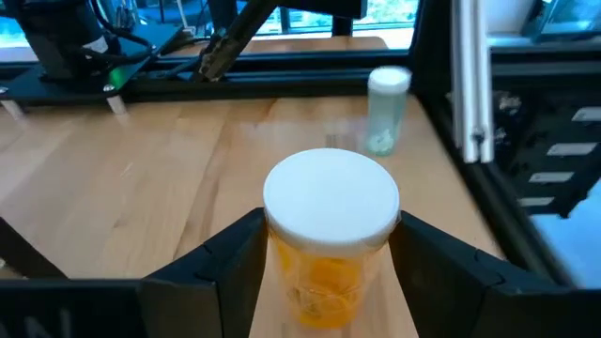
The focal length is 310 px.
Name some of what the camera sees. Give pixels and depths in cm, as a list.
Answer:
- white cap (331,199): 9.8 cm
- orange medicine bottle (327,246): 8.9 cm
- small teal bottle (385,111): 21.6 cm

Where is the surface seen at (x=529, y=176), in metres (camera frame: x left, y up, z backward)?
(-0.271, -0.006, -0.361)

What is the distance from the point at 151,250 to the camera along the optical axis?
0.597 ft

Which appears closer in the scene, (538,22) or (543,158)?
(543,158)

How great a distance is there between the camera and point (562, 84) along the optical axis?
0.293 metres

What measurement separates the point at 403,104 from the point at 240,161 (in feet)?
0.425

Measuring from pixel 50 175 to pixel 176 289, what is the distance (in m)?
0.267

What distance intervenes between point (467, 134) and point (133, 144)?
0.276m

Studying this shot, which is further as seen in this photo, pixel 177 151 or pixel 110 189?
pixel 177 151

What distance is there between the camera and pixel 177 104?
314 millimetres

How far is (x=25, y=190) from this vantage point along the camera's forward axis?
226mm

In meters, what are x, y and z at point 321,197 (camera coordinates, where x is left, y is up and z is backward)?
(-0.006, -0.008, -0.099)

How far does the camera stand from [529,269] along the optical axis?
0.535ft

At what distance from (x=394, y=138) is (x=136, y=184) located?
0.199m

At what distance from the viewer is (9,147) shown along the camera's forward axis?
0.877 ft

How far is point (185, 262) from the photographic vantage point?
0.221 feet

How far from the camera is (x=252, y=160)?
0.796 feet

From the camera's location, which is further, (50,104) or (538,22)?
(538,22)
